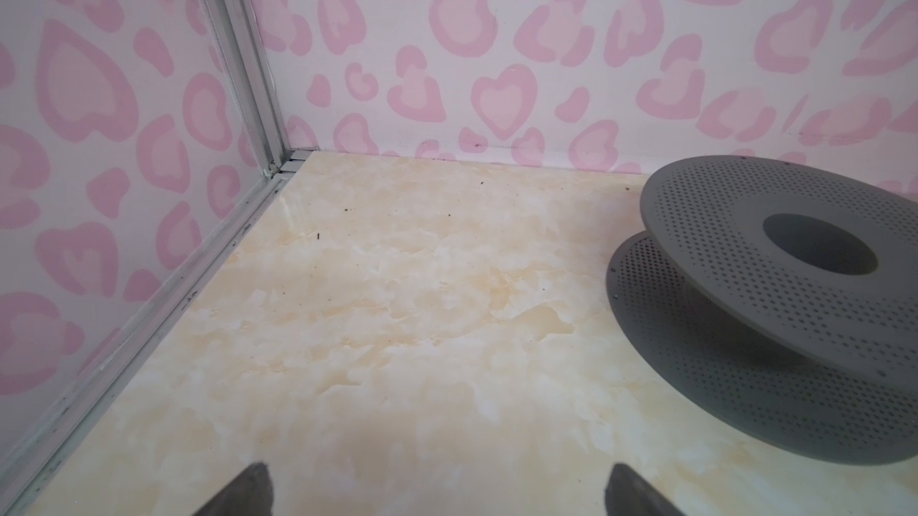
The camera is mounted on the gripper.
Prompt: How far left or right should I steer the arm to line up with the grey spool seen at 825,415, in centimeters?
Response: 23.2 cm to the right

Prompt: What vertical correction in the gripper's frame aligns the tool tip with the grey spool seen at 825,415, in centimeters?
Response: 6.8 cm down

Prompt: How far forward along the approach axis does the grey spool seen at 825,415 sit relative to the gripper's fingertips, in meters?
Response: 0.087 m

